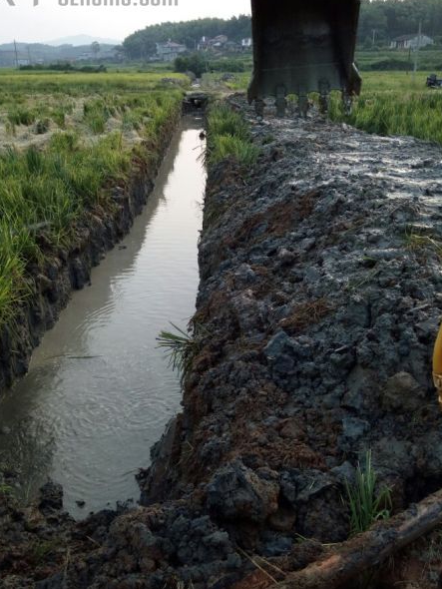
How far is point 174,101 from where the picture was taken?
25233 mm

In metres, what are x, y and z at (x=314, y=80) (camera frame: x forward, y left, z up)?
(3.54, -0.50, 1.14)

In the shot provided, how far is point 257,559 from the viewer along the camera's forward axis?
7.44 feet

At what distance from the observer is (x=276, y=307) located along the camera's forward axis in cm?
406

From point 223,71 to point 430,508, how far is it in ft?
209

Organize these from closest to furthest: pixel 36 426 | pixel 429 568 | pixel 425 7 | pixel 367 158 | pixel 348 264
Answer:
pixel 429 568 → pixel 348 264 → pixel 36 426 → pixel 367 158 → pixel 425 7

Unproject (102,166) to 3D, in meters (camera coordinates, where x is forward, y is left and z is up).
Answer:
(9.64, 1.72, 1.86)

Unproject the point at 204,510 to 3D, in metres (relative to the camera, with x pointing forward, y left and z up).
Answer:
(2.56, 0.07, -0.84)

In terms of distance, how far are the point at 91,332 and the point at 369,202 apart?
3015 millimetres

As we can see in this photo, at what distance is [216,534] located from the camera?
2.38 meters

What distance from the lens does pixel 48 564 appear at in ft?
9.54

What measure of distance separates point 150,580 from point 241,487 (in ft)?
1.52

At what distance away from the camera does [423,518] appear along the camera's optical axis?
2.27 metres

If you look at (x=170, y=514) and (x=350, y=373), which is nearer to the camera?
(x=170, y=514)

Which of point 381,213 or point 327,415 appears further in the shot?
point 381,213

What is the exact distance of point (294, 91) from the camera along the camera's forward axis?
3.54 metres

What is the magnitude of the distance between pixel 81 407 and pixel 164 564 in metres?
2.89

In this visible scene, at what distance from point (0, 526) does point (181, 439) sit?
1.07 m

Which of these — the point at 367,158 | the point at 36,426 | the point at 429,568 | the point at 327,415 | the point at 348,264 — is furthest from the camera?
the point at 367,158

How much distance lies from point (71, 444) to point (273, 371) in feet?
6.40

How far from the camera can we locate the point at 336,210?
5247mm

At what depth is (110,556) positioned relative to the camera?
2.49m

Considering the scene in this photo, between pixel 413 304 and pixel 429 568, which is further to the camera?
pixel 413 304
